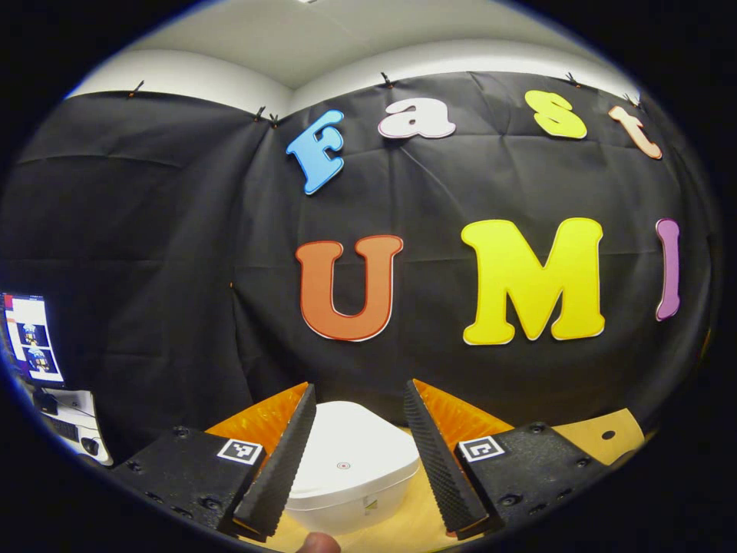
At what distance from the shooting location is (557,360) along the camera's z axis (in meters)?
0.402

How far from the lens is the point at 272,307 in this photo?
2.333ft

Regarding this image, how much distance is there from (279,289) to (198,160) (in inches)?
24.84

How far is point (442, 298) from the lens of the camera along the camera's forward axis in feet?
1.739

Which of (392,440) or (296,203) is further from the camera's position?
(296,203)

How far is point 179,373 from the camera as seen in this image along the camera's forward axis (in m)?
0.588

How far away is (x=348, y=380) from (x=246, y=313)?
42.8 cm

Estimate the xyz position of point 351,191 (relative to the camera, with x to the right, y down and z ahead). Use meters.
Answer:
(-0.048, -0.272, 0.654)

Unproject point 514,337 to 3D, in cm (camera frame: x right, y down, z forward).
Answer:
(32.1, 14.8, 45.5)

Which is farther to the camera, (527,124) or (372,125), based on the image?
(372,125)

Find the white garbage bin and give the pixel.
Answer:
(351,468)

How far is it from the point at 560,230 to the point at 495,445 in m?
0.564

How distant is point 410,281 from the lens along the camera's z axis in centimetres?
56.4

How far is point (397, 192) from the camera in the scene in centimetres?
59.8

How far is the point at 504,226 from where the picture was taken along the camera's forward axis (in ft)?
1.569

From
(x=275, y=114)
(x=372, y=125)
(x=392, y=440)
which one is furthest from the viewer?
(x=275, y=114)

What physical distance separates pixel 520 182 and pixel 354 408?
64.4cm

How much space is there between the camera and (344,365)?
0.619 metres
